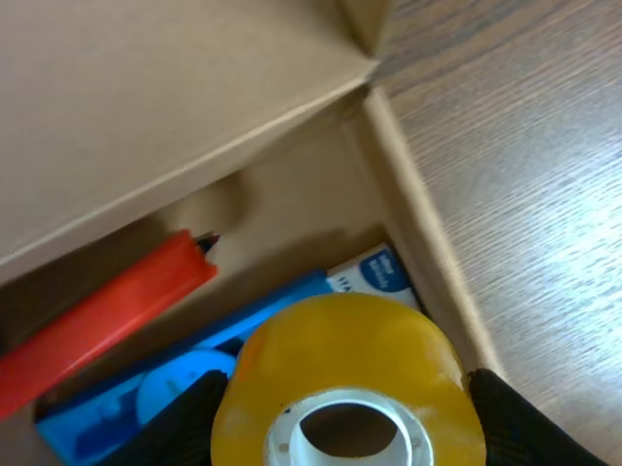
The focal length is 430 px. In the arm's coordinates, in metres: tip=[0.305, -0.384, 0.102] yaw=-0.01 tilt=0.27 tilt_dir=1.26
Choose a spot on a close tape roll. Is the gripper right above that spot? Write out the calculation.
Close tape roll: pixel (347, 351)
Where the gripper would land: (334, 274)
Gap right in the image ≈ -0.002 m
Gap up in the image ≈ 0.019 m, ignoring height (the point only appears below the landing spot because of the viewpoint)
Image right, in the arm's axes = (cos(yaw), sin(yaw)) = (cos(-0.01), sin(-0.01)) = (1.000, -0.010)
Image up, in the arm's axes = (-sin(yaw), cos(yaw)) = (0.010, 1.000)
Move = gap right × image right + gap up × image up = -0.002 × (1.000, -0.010) + 0.019 × (0.010, 1.000) = (-0.002, 0.019) m
Goal = tip + move = (0.305, -0.384) + (-0.002, 0.019) = (0.303, -0.365) m
Distance to move = √((-0.002)² + 0.019²) = 0.019 m
Lined up (within 0.02 m)? 0.019 < 0.02, so yes
